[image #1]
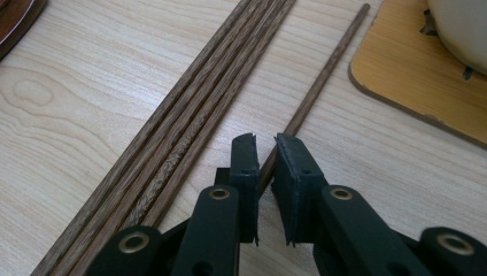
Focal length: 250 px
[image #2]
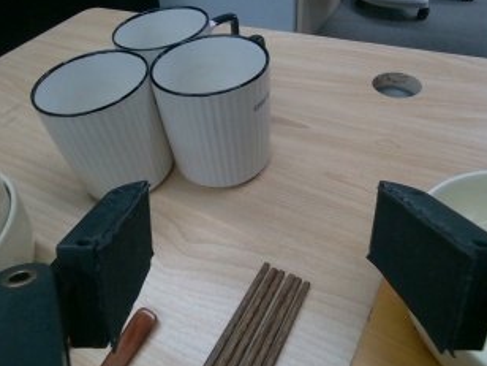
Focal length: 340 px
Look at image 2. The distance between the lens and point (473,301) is 66 millimetres.
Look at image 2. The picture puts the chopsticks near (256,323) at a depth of 210 millimetres.
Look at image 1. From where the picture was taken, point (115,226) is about 105 millimetres away.
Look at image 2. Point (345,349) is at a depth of 200 millimetres.
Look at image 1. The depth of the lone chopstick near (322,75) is 129 millimetres.
